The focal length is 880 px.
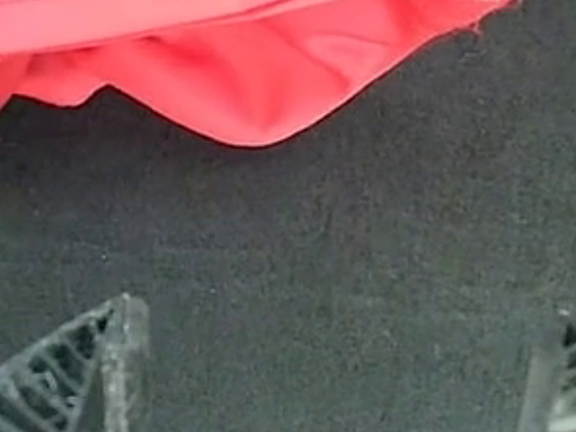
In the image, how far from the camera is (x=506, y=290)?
25.1cm

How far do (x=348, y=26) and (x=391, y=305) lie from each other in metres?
0.080

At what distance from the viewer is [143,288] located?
0.243 meters

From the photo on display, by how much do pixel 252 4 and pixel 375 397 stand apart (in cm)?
12.0

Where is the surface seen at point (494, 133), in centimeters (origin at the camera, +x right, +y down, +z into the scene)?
(5.6, -2.3, 25.0)

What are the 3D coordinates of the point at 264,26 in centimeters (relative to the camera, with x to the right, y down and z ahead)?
(-0.6, -4.6, 21.3)

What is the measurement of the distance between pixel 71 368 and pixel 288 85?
13.3 centimetres

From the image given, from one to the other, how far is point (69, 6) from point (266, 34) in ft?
0.175

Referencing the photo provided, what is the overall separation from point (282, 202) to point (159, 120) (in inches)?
1.61

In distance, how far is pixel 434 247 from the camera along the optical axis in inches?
9.82

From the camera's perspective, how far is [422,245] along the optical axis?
0.249 metres

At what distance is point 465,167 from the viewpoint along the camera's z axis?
25.0 centimetres

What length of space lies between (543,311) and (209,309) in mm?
90

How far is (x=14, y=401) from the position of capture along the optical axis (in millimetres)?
101

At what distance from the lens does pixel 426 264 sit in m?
0.249

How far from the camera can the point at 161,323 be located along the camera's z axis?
244mm

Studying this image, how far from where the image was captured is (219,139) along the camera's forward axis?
234 millimetres

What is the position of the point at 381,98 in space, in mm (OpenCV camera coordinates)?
(25, -32, 247)
